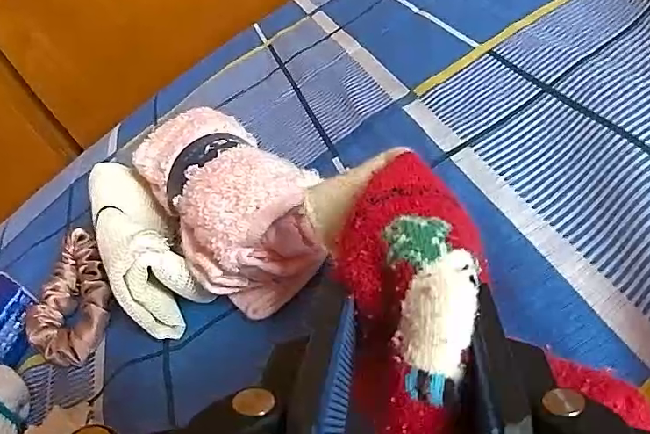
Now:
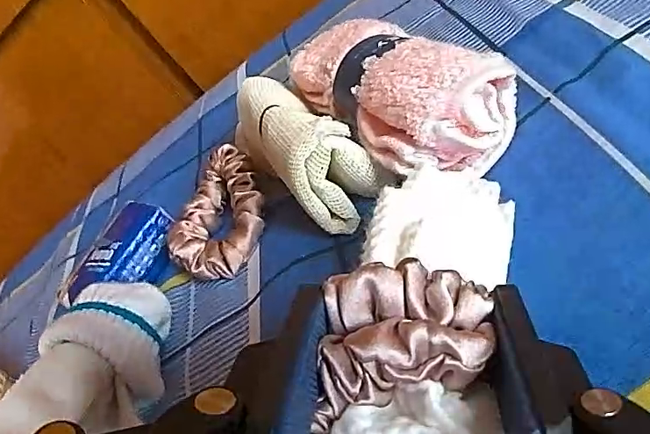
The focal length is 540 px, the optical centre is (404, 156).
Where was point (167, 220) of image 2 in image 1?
[29, 298]
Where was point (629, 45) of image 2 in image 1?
[456, 160]
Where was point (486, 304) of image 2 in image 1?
out of view
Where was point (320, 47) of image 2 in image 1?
[161, 139]
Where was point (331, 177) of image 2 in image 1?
[154, 286]
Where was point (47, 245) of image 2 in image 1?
out of view
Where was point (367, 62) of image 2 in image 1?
[190, 172]
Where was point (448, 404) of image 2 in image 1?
out of view
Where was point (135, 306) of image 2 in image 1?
out of view
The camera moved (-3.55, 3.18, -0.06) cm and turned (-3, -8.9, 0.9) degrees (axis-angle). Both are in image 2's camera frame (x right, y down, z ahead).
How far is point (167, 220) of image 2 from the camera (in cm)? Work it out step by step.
In image 1: (29, 298)
Lens distortion: too large to triangulate
Estimated depth: about 25.7 cm
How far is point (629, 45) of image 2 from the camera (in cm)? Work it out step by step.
In image 1: (456, 160)
Lens distortion: too large to triangulate
Estimated depth: about 18.3 cm
